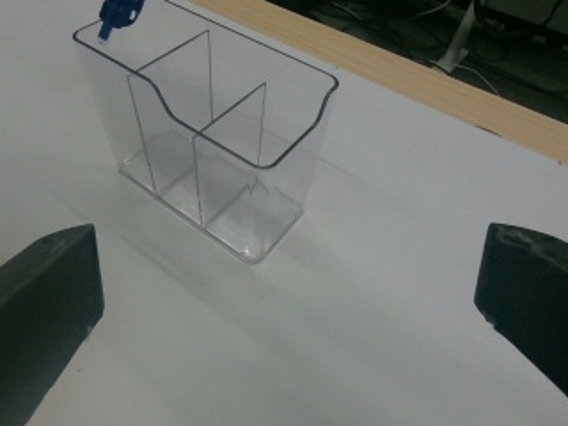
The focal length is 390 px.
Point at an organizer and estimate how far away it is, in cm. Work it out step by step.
Pixel: (213, 103)
Edge pixels: (154, 198), (230, 31)
Span in pixels = √((230 - 154)² + (198 - 31)²) = 183 px
True span ≈ 11.3 cm
Distance from the camera = focal length · true span / span in pixels = 390 · 11.3 / 183 = 24.1 cm
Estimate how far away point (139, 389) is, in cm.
19.0
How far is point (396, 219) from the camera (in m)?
0.261
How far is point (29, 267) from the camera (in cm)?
6.6
